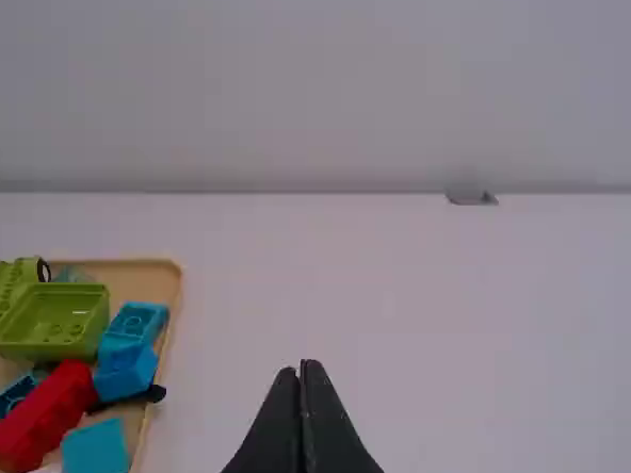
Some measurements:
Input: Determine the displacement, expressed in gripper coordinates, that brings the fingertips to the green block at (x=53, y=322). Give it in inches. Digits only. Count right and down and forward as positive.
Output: -7.5, 5.1, 7.4
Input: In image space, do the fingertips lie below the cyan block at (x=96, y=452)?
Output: no
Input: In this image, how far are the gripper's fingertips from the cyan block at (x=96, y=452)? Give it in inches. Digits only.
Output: 8.2
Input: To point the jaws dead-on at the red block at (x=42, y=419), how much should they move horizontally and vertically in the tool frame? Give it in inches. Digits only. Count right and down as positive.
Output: -6.2, 5.4
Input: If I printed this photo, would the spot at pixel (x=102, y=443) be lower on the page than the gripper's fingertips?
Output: yes
